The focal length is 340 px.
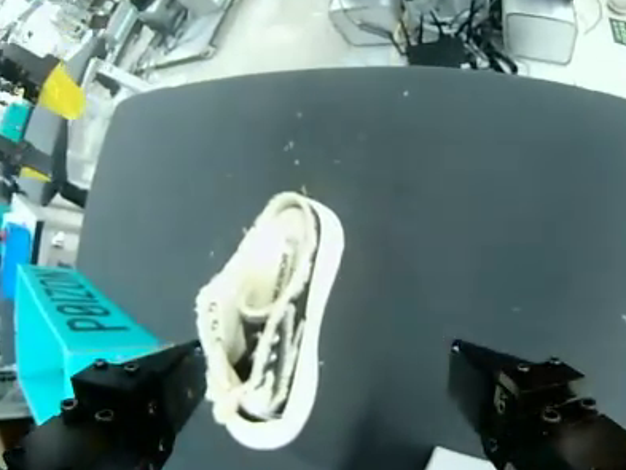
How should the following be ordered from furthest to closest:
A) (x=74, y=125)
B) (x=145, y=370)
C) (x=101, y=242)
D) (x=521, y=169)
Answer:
(x=74, y=125), (x=101, y=242), (x=521, y=169), (x=145, y=370)

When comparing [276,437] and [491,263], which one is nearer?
[491,263]

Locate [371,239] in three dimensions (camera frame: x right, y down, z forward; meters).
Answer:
(0.055, 0.005, 0.312)

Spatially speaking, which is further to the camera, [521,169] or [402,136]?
[402,136]

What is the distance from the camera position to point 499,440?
6.5cm

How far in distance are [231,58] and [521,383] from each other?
1877mm

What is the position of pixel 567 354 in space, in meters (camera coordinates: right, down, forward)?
(0.211, 0.101, 0.208)

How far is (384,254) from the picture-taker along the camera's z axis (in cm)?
30.4

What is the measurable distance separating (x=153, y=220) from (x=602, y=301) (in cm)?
57.7

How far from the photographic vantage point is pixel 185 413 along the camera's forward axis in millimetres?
85

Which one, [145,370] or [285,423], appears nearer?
[145,370]

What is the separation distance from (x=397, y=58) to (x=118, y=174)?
3.117ft

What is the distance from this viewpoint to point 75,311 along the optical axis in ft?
1.399

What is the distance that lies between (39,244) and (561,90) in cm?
159.3

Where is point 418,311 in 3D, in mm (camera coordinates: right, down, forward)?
(92, 67, 281)

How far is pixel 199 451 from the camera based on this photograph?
0.389 meters

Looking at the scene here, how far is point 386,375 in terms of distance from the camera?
28.6 cm

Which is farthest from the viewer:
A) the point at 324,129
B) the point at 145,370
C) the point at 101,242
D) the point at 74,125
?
the point at 74,125

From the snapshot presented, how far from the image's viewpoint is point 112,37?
7.611 ft

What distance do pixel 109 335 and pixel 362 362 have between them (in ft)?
1.158

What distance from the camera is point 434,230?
0.932ft

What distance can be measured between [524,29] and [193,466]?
48.78 inches

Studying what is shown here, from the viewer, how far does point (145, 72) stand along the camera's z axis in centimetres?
206.5
